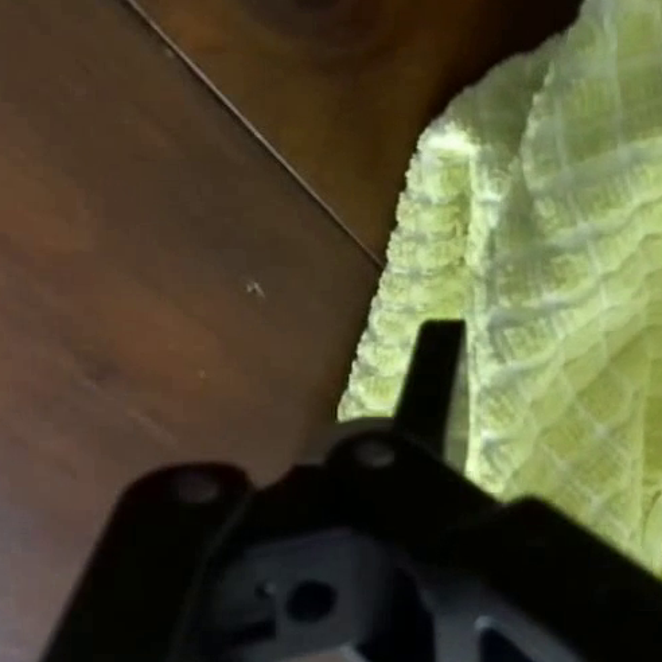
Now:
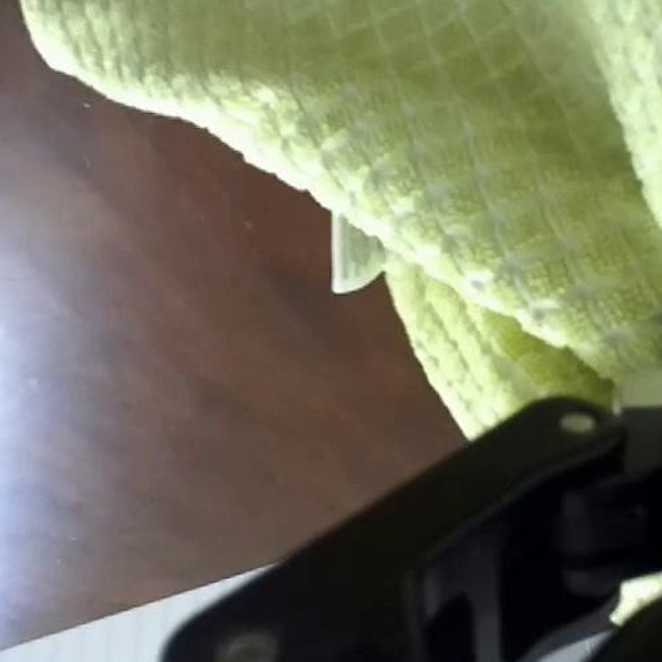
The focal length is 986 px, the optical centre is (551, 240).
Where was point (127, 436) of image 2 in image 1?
out of view
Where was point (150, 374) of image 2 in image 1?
out of view
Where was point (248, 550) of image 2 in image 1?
out of view
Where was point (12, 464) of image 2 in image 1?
out of view
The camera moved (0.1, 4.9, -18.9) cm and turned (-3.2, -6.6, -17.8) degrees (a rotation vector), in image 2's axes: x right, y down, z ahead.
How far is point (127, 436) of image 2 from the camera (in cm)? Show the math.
In image 1: out of view, so can't triangulate
Depth by eye ≈ 57.4 cm
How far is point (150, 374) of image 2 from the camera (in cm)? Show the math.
In image 1: out of view, so can't triangulate
Depth by eye ≈ 53.6 cm
